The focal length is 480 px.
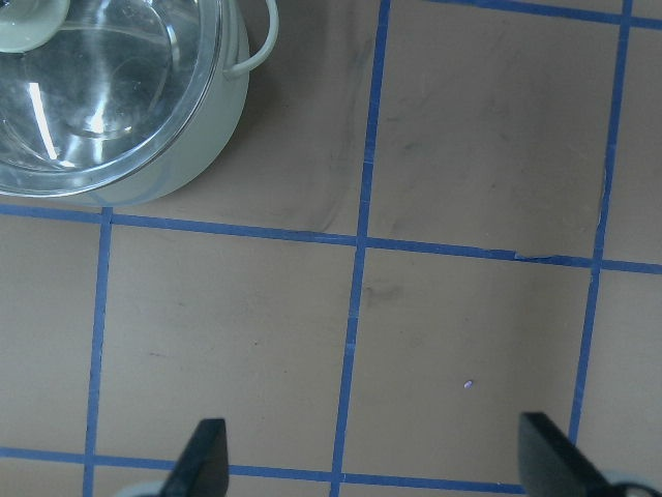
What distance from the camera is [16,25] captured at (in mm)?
272

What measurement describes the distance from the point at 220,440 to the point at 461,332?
371mm

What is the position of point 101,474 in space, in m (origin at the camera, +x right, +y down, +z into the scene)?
(-0.232, 0.226, 0.469)

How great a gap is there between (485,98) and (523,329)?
0.750ft

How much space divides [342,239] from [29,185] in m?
0.26

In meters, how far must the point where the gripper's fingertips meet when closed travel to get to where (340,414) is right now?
0.33

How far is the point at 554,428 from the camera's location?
13.4 cm

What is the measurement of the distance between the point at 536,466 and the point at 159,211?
40.1 centimetres

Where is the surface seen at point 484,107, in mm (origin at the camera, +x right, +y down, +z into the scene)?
(141, -132, 457)

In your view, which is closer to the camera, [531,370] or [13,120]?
[13,120]

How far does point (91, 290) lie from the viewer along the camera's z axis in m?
0.46

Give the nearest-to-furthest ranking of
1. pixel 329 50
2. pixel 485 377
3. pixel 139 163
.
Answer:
1. pixel 139 163
2. pixel 329 50
3. pixel 485 377

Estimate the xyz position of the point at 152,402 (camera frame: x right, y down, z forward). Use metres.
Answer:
(-0.180, 0.153, 0.465)

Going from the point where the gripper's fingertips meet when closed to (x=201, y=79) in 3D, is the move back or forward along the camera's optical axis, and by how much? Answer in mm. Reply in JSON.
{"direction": "forward", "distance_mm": 161}

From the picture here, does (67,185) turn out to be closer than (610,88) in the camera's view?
Yes

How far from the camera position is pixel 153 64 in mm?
398

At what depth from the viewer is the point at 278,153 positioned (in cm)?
45.3

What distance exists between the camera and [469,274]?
1.536 feet

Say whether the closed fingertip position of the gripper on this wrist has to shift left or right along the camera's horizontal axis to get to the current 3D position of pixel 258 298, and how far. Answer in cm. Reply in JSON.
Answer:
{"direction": "left", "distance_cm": 8.7}

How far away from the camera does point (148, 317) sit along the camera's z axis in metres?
0.46

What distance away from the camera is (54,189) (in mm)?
320

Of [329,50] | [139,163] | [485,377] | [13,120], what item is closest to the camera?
[139,163]

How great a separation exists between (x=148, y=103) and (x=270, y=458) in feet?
1.15

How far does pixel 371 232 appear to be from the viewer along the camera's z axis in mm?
462

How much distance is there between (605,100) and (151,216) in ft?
1.48

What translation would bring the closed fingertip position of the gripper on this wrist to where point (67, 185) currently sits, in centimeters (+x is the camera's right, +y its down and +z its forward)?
(-19.3, -10.0, 16.2)
